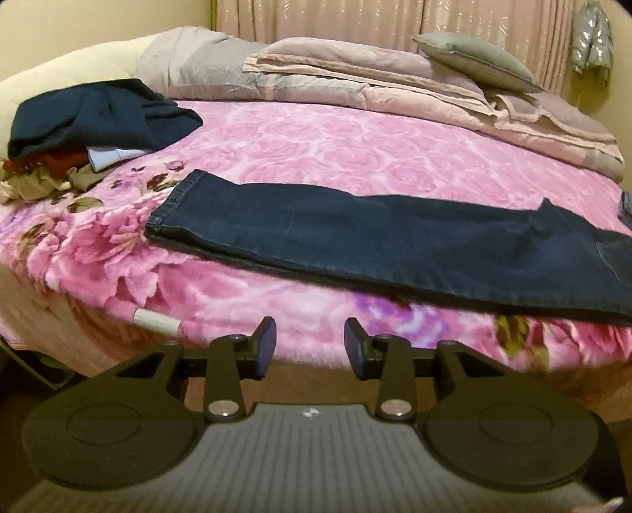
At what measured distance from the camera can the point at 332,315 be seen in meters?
0.242

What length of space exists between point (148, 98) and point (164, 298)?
54.5 cm

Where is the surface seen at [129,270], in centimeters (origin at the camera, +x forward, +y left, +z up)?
(26.1, 18.5, -1.9)

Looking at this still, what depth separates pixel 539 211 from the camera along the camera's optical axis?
35.5 centimetres

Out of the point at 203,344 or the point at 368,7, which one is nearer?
the point at 203,344

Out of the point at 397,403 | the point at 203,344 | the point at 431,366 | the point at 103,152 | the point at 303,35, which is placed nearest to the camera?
the point at 397,403

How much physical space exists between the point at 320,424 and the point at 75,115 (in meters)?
0.602

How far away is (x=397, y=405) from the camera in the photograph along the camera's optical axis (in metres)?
0.060

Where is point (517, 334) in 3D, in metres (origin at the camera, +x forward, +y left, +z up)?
(0.224, -0.198, -0.079)

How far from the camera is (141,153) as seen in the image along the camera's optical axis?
0.479 metres

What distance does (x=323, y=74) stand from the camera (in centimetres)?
72.5

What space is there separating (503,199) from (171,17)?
183.5cm

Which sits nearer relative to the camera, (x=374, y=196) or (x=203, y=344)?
(x=203, y=344)

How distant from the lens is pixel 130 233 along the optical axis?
308 mm

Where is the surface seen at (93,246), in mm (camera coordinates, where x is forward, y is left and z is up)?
(286, 261, 7)

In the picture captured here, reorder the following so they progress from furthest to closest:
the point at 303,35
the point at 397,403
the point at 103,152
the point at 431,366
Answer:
the point at 303,35, the point at 103,152, the point at 431,366, the point at 397,403

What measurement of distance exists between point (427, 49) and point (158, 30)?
4.479 ft

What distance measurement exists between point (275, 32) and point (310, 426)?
2.133m

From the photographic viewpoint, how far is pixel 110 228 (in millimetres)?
312

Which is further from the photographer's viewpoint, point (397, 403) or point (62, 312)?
point (62, 312)

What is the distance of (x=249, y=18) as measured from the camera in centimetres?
149.4

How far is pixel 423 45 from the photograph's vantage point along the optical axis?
76.0cm

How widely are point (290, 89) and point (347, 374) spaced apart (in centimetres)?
75.9
